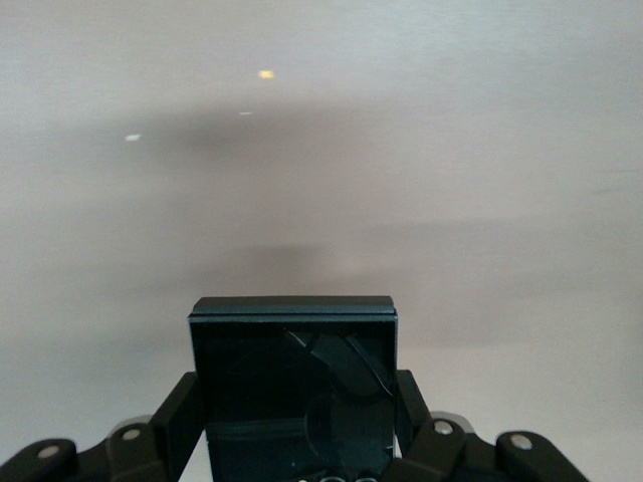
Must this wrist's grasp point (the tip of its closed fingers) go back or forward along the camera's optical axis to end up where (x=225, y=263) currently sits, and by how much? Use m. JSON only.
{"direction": "forward", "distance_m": 0.071}

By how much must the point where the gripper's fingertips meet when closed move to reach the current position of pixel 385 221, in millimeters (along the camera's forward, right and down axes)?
(58, 46, -72)

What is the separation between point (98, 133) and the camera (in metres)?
0.21

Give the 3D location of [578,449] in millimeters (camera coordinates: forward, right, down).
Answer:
(287, 189, 154)

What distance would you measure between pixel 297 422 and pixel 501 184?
6.36 inches

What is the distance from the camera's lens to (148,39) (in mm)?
188

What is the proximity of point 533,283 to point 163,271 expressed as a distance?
8.92 inches

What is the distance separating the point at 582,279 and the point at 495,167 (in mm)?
93

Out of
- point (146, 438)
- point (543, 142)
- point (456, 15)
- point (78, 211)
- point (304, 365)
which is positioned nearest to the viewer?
point (146, 438)

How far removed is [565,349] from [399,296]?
0.389 ft

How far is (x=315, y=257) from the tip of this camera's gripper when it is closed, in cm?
8.5

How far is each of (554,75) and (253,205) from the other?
168 millimetres

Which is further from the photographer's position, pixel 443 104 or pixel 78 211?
pixel 78 211

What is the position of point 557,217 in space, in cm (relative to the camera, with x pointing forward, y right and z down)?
(21.9, 13.2, -1.4)

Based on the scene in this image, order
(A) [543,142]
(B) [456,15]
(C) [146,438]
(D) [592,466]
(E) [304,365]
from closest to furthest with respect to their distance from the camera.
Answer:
(C) [146,438], (E) [304,365], (B) [456,15], (A) [543,142], (D) [592,466]

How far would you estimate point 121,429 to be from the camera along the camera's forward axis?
4.34 inches

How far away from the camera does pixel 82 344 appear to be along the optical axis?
0.855 feet

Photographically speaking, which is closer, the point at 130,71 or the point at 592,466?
the point at 130,71

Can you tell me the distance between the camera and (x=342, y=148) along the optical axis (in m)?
0.21

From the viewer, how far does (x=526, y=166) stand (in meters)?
0.21

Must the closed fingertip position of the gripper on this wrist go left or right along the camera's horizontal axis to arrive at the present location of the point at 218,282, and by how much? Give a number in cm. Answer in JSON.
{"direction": "left", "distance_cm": 5.4}

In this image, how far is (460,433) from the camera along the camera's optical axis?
10.7cm

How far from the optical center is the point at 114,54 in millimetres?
191

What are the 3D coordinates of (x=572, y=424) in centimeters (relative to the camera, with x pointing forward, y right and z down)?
(27.7, 17.9, 13.1)

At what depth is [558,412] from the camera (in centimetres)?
27.3

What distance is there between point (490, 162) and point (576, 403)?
0.621 ft

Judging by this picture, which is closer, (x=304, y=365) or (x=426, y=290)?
(x=304, y=365)
